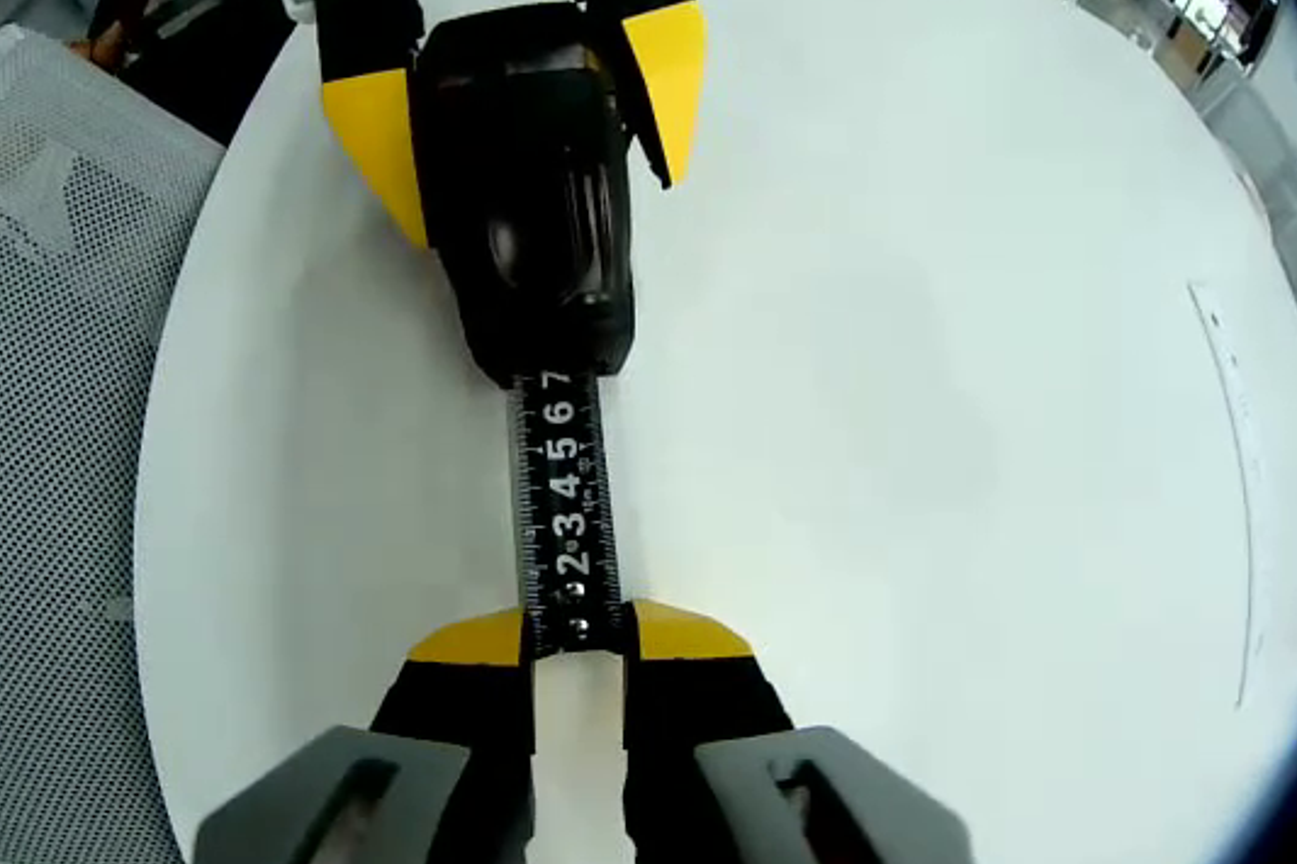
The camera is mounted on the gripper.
The physical width of the numbered blade comes out to 23 millimetres.
The distance between the camera and the numbered blade comes out to 131 millimetres.
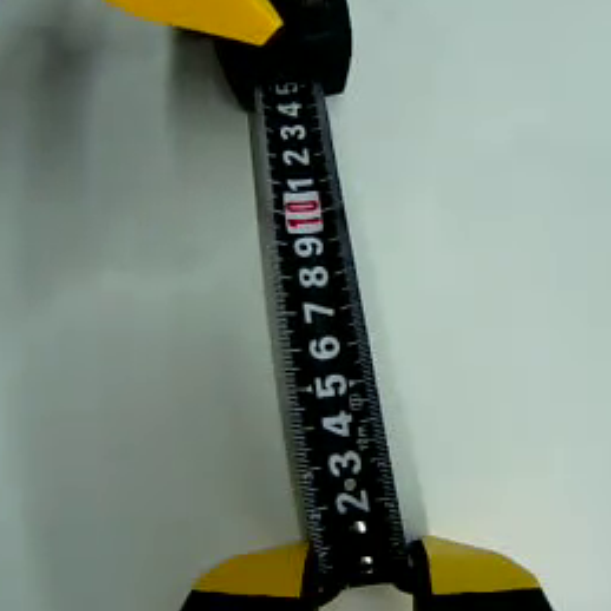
The physical width of the tape measure comes out to 23 millimetres.
The distance between the camera and the tape measure comes out to 123 millimetres.
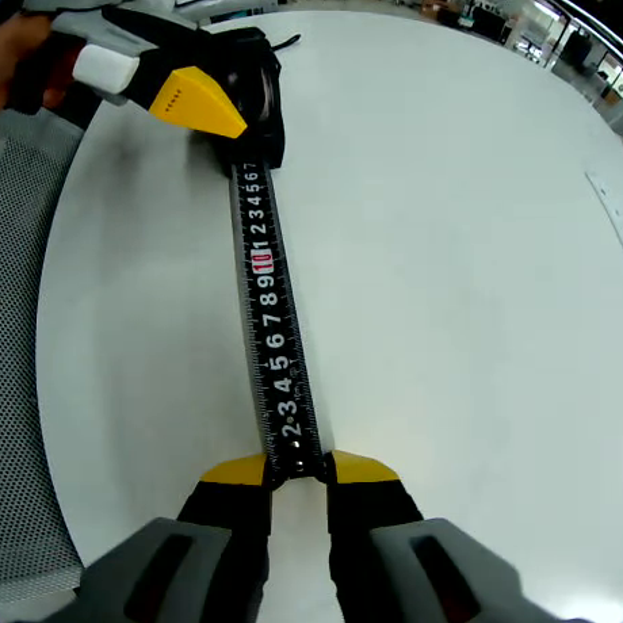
The distance between the camera and the tape measure comes out to 123 millimetres.
